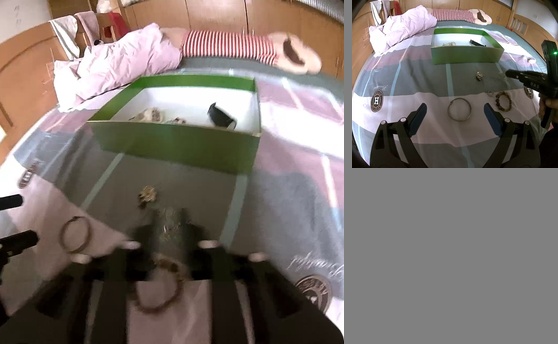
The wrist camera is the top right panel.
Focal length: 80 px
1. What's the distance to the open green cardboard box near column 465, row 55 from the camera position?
10.1 in
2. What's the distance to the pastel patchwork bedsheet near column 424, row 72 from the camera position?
9.7 in
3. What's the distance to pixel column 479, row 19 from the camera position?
27.4 in
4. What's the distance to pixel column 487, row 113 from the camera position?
3.8 in
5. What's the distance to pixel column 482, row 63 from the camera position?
11.4 in
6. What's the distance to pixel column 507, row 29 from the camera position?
37.2 in
